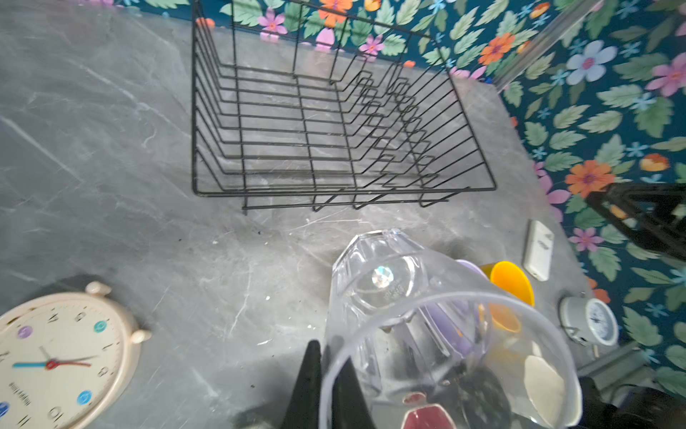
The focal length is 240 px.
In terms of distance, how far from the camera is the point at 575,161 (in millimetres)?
630

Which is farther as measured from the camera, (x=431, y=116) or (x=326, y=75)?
(x=431, y=116)

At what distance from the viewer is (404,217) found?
0.46 m

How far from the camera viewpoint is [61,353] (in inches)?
9.17

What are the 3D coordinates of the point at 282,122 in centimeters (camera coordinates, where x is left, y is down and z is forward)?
(8.6, -16.3, 43.9)

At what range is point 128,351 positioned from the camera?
0.800ft

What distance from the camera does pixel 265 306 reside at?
33.1cm

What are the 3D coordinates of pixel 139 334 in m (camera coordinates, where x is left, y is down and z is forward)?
(0.200, 0.115, 0.252)

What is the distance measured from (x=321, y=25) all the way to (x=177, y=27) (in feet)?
0.94

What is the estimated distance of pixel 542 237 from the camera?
21.43 inches

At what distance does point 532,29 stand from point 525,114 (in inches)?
8.01

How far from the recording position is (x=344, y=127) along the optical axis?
0.48 m

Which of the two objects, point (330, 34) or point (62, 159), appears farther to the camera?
point (330, 34)

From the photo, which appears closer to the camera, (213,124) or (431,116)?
(213,124)

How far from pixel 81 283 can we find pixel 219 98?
31.5cm

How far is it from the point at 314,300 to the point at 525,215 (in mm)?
561

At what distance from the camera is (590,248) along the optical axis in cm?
61.2
